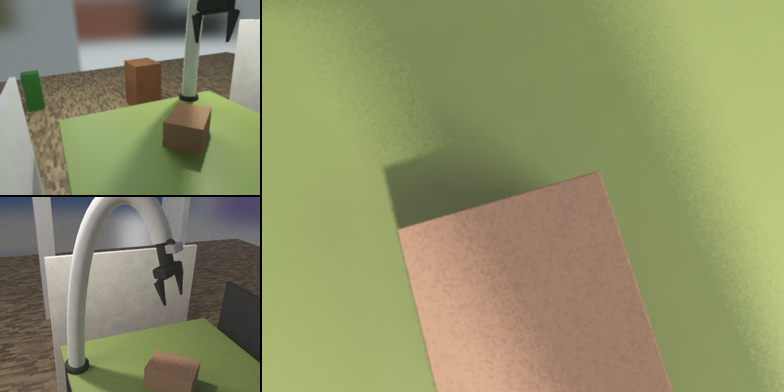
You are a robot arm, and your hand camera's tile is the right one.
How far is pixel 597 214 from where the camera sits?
401mm

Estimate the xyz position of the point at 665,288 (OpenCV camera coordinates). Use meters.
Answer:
(0.091, 0.060, 0.475)

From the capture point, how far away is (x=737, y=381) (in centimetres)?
45.7

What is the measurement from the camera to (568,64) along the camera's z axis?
523mm

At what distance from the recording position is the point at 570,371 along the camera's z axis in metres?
0.38

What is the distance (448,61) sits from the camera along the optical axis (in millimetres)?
528

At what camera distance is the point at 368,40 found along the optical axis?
1.758 feet

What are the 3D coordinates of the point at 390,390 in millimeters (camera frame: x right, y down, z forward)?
(-85, 124, 465)

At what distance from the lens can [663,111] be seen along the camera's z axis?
510 millimetres

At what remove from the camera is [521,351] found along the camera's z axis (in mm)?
382

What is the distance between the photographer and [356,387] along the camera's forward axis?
46.6cm

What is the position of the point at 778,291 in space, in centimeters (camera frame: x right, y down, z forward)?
(16.2, 6.1, 47.2)
